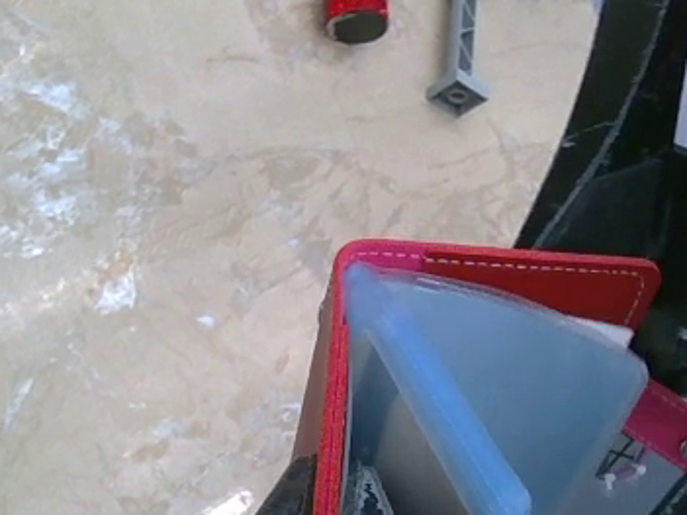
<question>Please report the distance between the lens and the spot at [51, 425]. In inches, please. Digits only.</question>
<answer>13.3</answer>
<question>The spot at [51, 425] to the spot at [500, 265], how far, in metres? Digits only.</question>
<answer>0.252</answer>
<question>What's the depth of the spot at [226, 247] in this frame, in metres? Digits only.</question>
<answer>0.418</answer>
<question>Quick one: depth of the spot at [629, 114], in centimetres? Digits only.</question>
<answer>18.2</answer>
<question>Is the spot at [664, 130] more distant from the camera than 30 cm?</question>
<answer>No.</answer>
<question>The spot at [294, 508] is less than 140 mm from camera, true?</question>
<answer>Yes.</answer>
